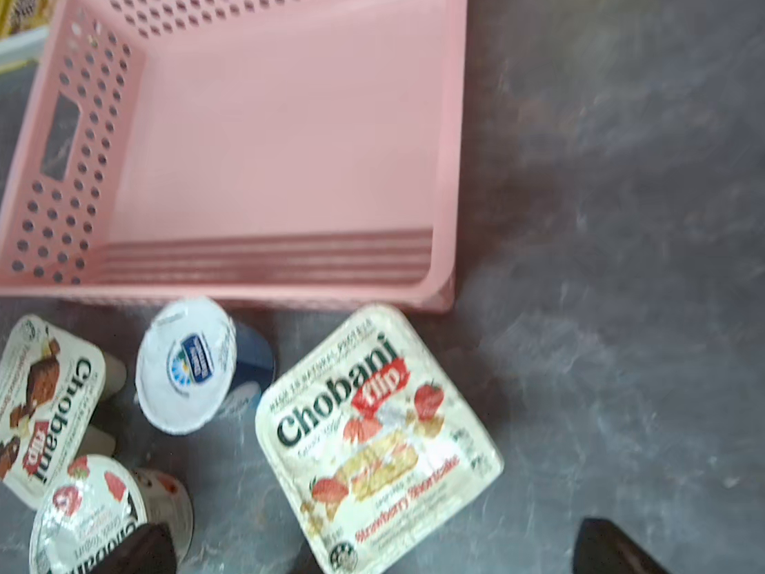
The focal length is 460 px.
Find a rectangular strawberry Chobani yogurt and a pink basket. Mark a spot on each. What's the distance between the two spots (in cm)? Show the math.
Rectangular strawberry Chobani yogurt: pixel (382, 454), depth ~ 24.7 cm
Pink basket: pixel (234, 161), depth ~ 38.0 cm
Gap across the image ~ 21.4 cm
Depth gap = 38.0 - 24.7 = 13.3 cm
Straight-line distance = sqrt(gap across the image**2 + depth gap**2) = sqrt(21.4**2 + 13.3**2) = 25.2 cm
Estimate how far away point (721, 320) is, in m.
0.24
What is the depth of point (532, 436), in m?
0.26
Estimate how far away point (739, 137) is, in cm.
25.8
